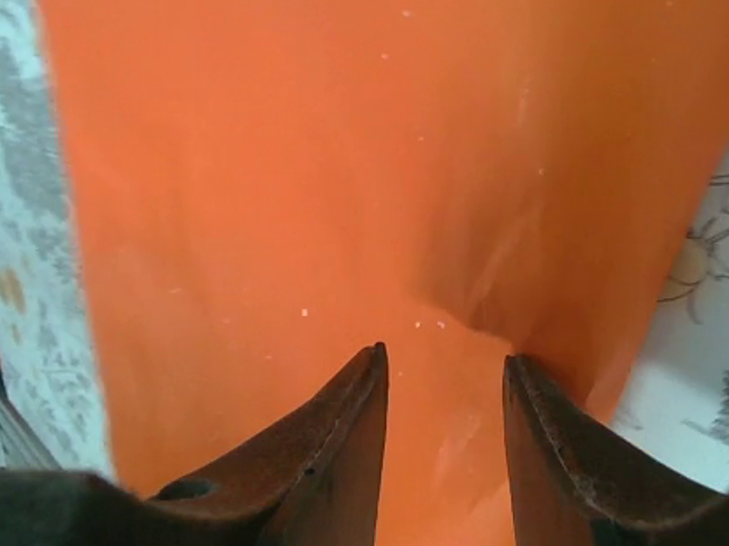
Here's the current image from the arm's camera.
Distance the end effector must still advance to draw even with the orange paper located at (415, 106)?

2.2 inches forward.

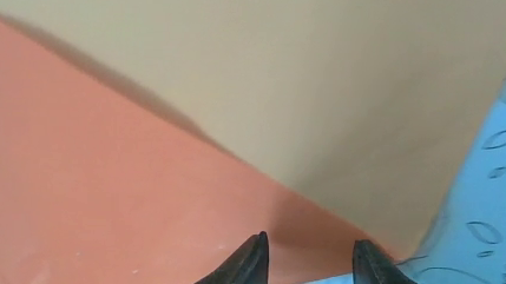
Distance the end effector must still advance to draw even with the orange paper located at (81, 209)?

1.2 inches forward.

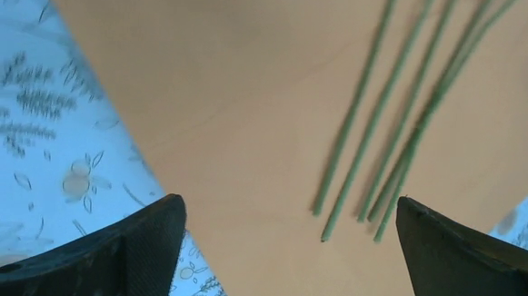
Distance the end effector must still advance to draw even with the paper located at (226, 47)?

4.3 inches forward.

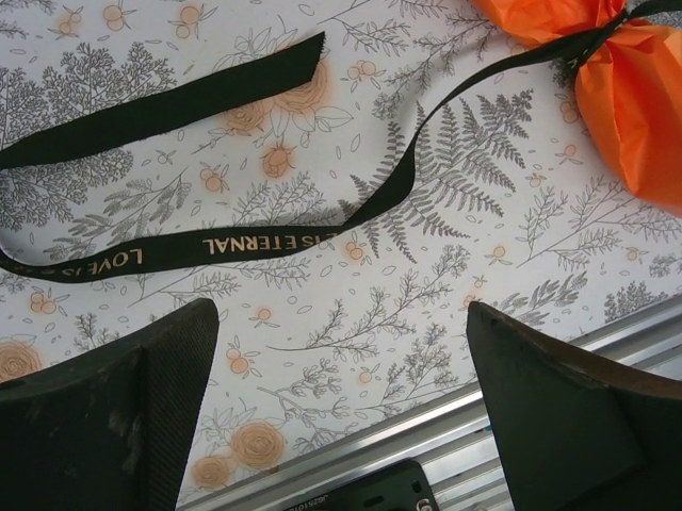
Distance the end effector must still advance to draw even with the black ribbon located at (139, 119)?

6.3 inches forward.

